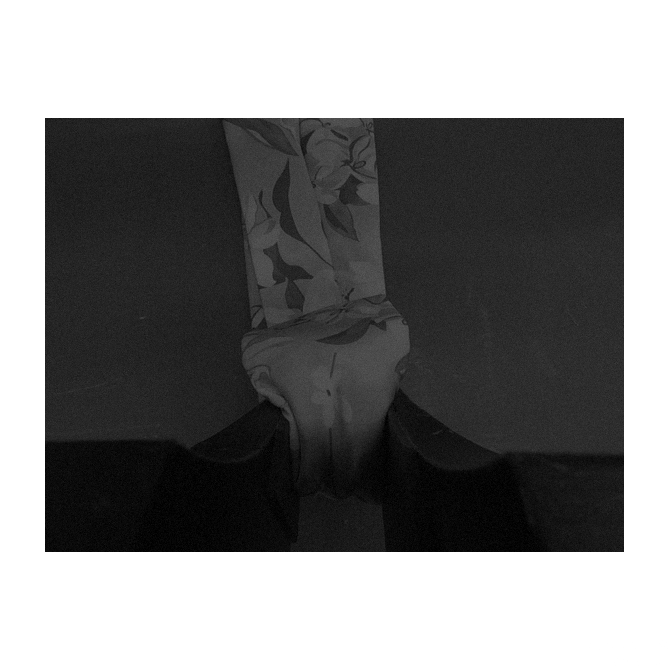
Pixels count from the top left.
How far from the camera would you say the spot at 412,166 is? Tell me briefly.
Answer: 16.6cm from the camera.
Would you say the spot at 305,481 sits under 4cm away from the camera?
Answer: no
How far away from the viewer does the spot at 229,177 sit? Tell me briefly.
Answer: About 16.7cm.
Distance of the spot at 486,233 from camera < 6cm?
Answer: no
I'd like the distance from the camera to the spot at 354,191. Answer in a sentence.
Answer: That's 15.7cm.
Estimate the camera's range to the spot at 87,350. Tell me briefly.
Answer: About 15.5cm.
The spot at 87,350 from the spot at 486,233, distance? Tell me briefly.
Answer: 18.7cm
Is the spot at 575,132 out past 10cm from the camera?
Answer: yes
